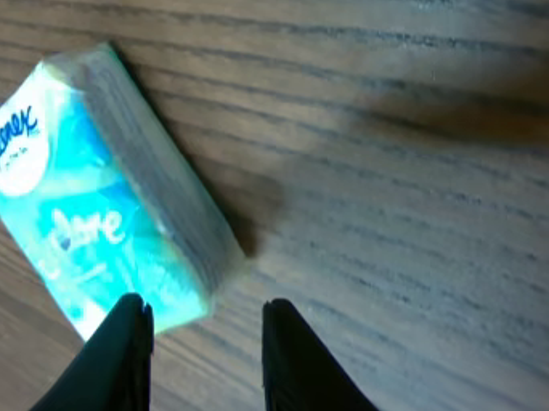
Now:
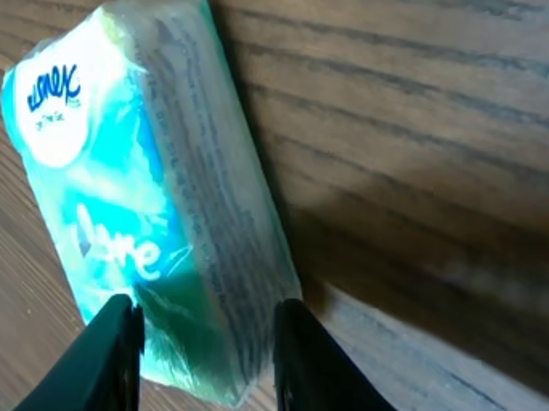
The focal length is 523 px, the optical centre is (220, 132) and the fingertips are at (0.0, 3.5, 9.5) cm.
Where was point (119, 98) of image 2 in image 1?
[69, 115]
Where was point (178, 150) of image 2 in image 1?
[118, 142]
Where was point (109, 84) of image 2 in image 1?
[59, 107]
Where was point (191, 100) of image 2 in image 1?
[118, 109]
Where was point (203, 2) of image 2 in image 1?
[108, 48]
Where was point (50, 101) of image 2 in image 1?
[14, 141]
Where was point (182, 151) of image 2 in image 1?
[120, 143]
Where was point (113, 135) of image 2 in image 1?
[69, 143]
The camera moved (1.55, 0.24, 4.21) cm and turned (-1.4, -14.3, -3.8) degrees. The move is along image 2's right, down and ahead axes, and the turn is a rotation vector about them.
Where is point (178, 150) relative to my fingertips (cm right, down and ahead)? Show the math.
In image 1: (118, 142)
Lens distortion: small
With the camera's turn undone = (118, 142) rotated by (1.4, 14.3, 3.8) degrees = (250, 127)
Parallax in x = 250 - 178 = 72 px
Pixels from centre = 250 - 220 = 30 px
Depth = (focal length * move right - pixels from centre * move ahead) / parallax = (523 * 1.55 - 30 * 4.21) / 72 = (810.65 - 126.3) / 72 = 684.35 / 72 = 9.5 cm
Right of the camera = (x - centre x) * depth / focal length = (178 - 220) * 9.5 / 523 = -0.8 cm
Down from the camera = (y - centre y) * depth / focal length = (150 - 132) * 9.5 / 523 = 0.3 cm
From the fingertips = (right, down, depth) - fingertips = (-0.8, 0.3, 9.5) - (0.0, 3.5, 9.5) = (-0.8, -3.2, 0.0) cm
Between the fingers? no
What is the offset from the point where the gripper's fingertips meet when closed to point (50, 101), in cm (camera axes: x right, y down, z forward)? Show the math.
In image 1: (14, 141)
Lens distortion: small
With the camera's turn undone = (14, 141) rotated by (1.4, 14.3, 3.8) degrees = (154, 119)
Parallax in x = 154 - 50 = 104 px
Pixels from centre = 154 - 220 = -66 px
Depth = (focal length * move right - pixels from centre * move ahead) / parallax = (523 * 1.55 - (-66) * 4.21) / 104 = (810.65 - (-277.86)) / 104 = 1088.51 / 104 = 10.5 cm
Right of the camera = (x - centre x) * depth / focal length = (50 - 220) * 10.5 / 523 = -3.4 cm
Down from the camera = (y - centre y) * depth / focal length = (101 - 132) * 10.5 / 523 = -0.6 cm
From the fingertips = (right, down, depth) - fingertips = (-3.4, -0.6, 10.5) - (0.0, 3.5, 9.5) = (-3.4, -4.1, 1.0) cm
Between the fingers? no
